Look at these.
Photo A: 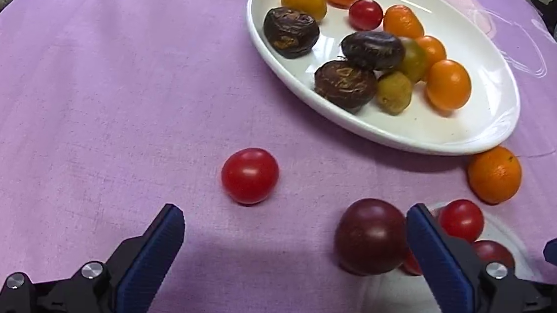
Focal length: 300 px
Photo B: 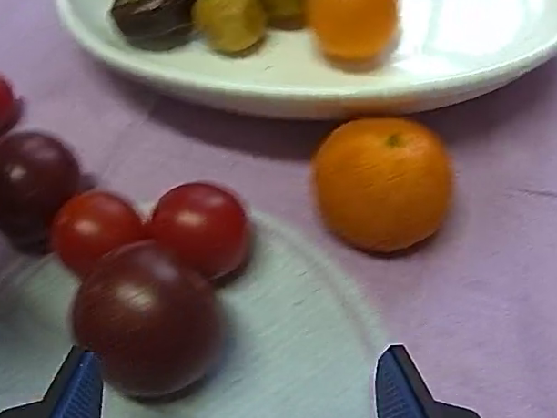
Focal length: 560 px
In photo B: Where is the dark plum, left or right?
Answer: left
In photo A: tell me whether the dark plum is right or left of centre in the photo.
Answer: right
